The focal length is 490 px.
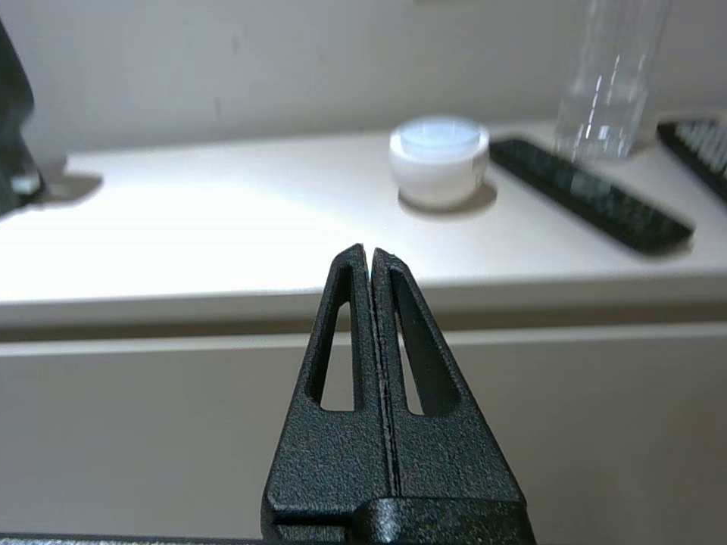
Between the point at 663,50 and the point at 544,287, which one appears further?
the point at 663,50

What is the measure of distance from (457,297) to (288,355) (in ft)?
0.422

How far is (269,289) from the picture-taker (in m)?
0.337

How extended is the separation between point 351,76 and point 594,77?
24.5cm

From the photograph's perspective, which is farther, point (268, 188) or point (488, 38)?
point (488, 38)

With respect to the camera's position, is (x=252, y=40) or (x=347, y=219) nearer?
(x=347, y=219)

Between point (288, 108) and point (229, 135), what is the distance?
0.082 metres

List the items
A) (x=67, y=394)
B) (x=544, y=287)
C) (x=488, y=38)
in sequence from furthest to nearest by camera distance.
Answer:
1. (x=488, y=38)
2. (x=67, y=394)
3. (x=544, y=287)

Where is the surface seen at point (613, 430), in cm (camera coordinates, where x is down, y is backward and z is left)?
(12.8, -40.7, -20.0)

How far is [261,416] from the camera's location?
1.307ft

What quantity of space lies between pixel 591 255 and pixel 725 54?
1.139 feet

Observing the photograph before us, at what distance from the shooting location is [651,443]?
417 millimetres

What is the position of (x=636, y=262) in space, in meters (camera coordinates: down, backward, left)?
(-0.007, -0.347, -0.185)

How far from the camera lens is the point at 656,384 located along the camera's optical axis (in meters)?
0.379

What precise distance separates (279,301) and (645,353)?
0.862 feet

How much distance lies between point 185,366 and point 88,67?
0.406 m

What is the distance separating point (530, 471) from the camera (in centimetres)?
44.2

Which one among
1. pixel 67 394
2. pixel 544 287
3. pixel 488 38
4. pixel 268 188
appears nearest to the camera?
pixel 544 287

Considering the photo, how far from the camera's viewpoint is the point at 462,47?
0.533m

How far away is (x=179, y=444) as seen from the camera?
1.378 feet

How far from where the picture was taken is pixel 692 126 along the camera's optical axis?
47.3 cm

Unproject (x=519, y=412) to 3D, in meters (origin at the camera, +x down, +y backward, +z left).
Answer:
(0.111, -0.395, -0.123)

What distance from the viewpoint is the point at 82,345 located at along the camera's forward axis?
1.190 ft
